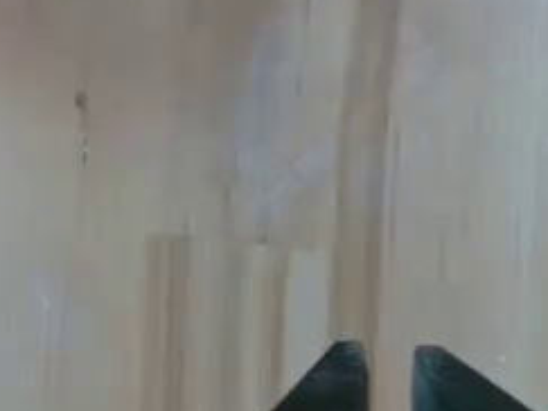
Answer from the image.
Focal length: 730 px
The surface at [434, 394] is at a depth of 8.9 cm.
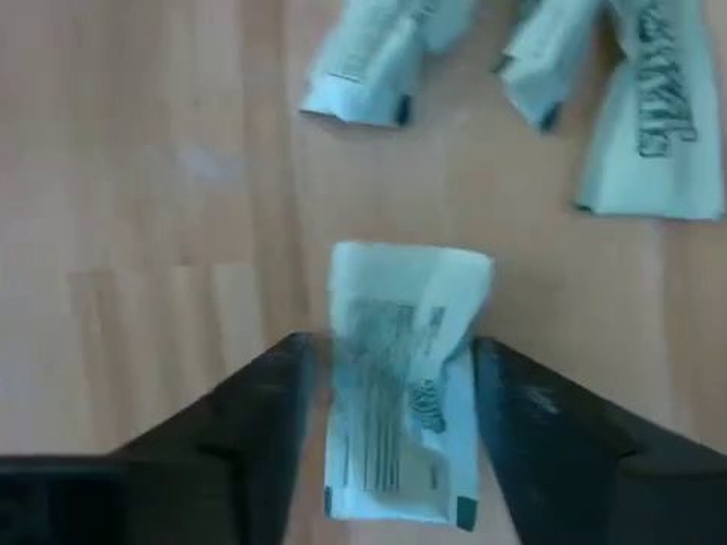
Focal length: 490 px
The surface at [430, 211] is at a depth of 10.9 cm.
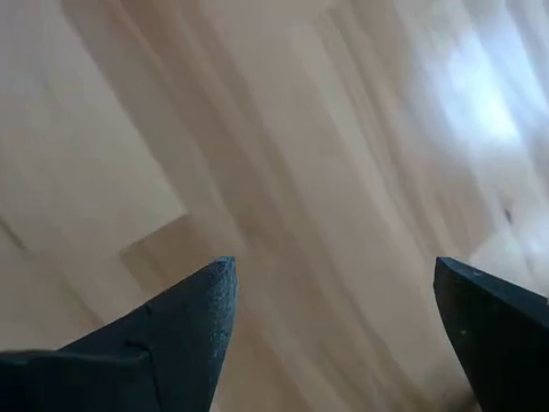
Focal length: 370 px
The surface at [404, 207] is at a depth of 20.5 cm.
